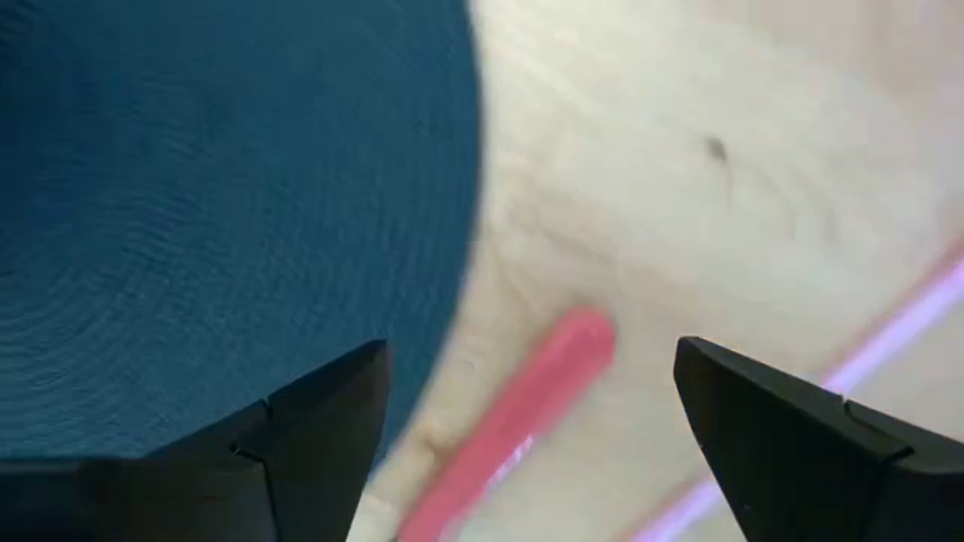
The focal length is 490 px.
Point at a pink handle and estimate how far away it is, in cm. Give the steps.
Pixel: (570, 360)
Edge pixels: (486, 413), (526, 450)
Size in the image = sqrt((526 - 486)**2 + (450 - 413)**2) = 54 px
True size ~ 1.8 cm
Distance = focal length * true size / size in the image = 490 * 1.8 / 54 = 16.3 cm
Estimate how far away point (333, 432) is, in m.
0.077
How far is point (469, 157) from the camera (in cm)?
15.4
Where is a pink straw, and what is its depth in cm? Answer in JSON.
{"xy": [936, 301], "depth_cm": 13.9}
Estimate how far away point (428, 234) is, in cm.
15.8
